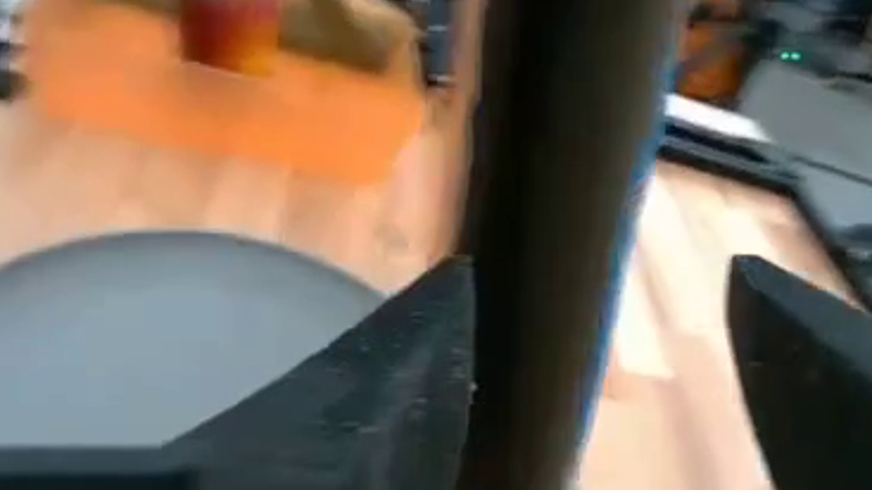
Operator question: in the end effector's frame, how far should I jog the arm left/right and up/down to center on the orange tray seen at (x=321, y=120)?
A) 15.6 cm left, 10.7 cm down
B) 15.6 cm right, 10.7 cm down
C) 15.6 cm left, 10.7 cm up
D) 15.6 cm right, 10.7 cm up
A) 15.6 cm left, 10.7 cm down

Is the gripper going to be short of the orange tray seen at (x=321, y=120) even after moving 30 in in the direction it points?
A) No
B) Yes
A) No

